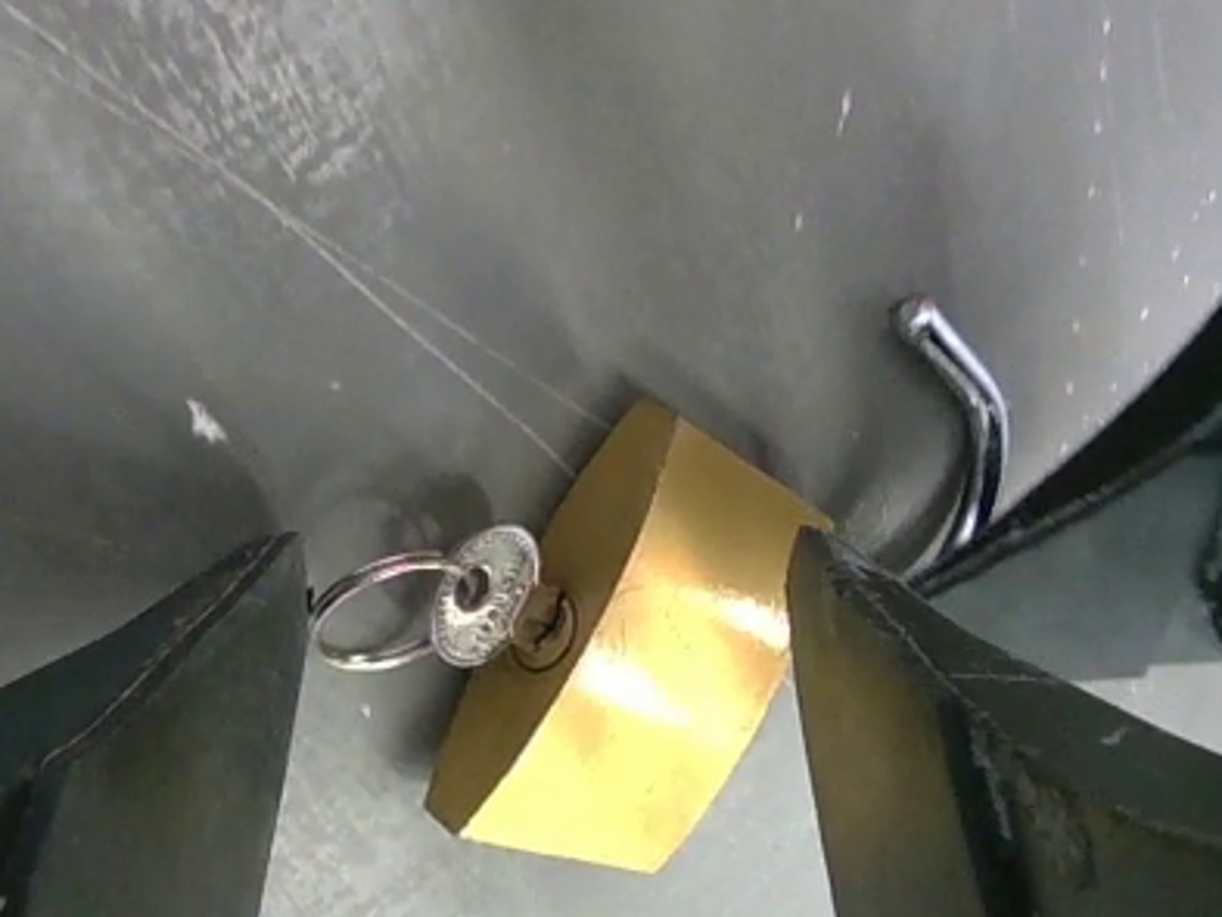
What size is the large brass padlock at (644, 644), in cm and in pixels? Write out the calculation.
True size ≈ 6.5 cm
Edge pixels: (538, 852), (739, 459)
Apparent size = √((739 − 538)² + (852 − 459)²) = 441 px
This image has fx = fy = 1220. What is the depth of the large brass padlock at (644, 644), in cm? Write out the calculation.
Distance from the camera = focal length × true size / apparent size = 1220 × 6.5 / 441 = 18.0 cm
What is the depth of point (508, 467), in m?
0.173
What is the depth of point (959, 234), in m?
0.224
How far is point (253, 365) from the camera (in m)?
0.143
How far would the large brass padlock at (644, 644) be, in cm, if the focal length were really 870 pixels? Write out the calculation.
Distance from the camera = focal length × true size / apparent size = 870 × 6.5 / 441 = 12.8 cm
